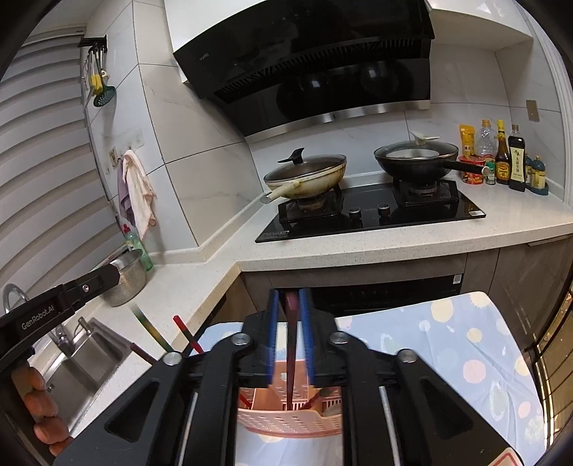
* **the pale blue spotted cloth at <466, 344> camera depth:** 26.5cm
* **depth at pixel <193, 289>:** 57.8cm
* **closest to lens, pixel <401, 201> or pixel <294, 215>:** Pixel <401, 201>
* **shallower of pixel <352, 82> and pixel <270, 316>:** Pixel <270, 316>
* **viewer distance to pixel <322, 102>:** 78.7cm
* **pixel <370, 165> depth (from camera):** 95.0cm
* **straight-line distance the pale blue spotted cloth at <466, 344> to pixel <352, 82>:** 90.5cm
